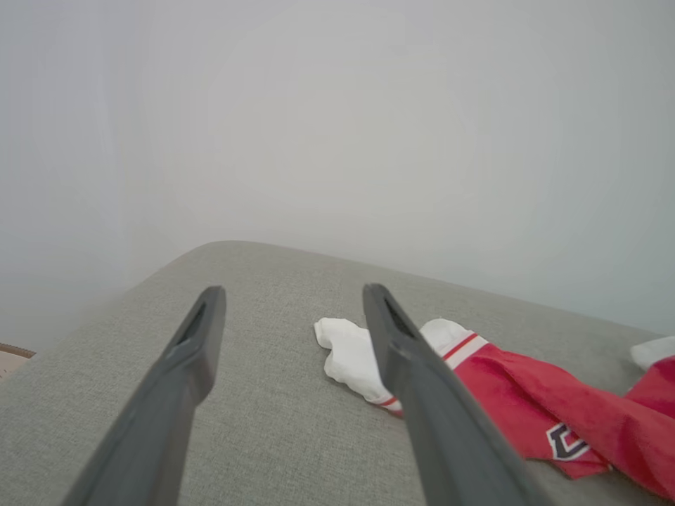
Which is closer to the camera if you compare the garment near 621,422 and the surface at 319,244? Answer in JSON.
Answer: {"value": "garment near 621,422"}
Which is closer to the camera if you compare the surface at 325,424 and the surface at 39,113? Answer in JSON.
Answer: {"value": "surface at 325,424"}
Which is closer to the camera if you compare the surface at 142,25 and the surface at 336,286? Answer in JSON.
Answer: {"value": "surface at 336,286"}
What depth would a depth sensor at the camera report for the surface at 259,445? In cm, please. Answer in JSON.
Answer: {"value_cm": 23.3}
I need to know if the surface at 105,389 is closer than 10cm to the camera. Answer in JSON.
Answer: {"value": false}
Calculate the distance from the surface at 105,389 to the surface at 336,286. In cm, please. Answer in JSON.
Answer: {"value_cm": 27.9}
